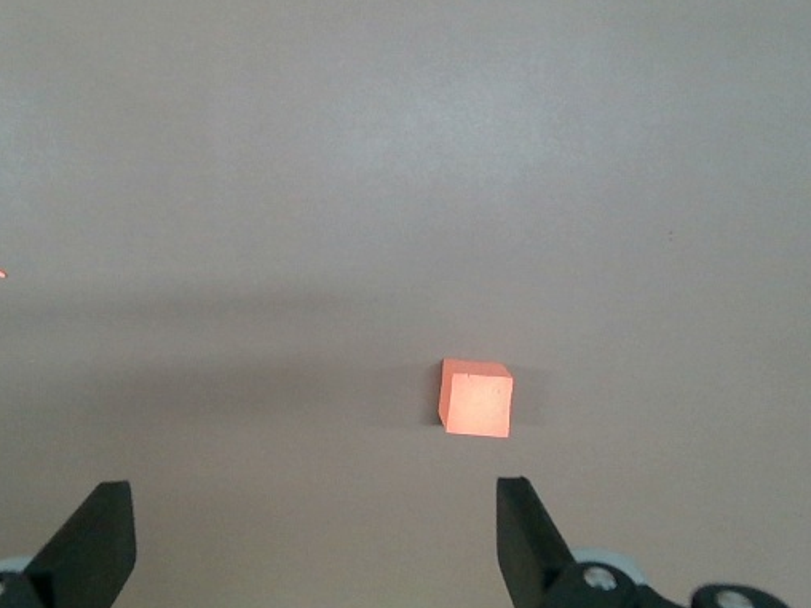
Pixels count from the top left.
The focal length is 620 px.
How wide is the orange block at (474, 404) from the gripper's point of view? Roughly is fine. -> 7 centimetres.
Camera-to-orange block at (474, 404) range? Roughly is fine. -> 61 centimetres.
